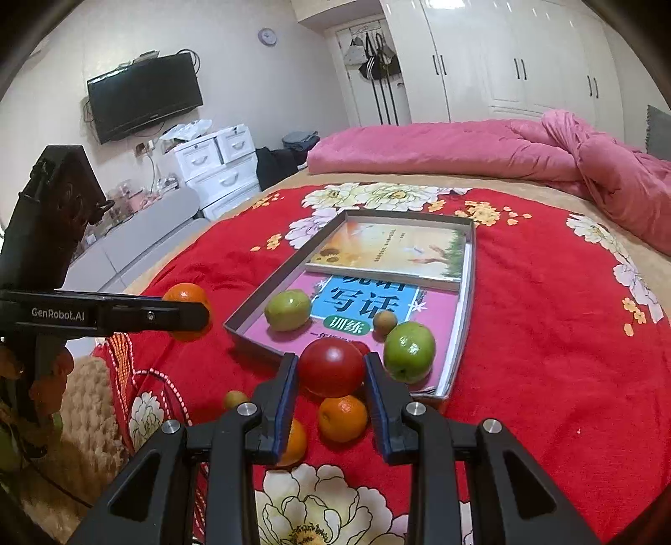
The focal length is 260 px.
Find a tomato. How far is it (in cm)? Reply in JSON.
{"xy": [331, 367], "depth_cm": 10.5}
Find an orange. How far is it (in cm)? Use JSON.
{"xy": [297, 445], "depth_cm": 16.4}
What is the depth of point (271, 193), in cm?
72.1
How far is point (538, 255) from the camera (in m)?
0.27
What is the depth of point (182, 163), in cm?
111.4
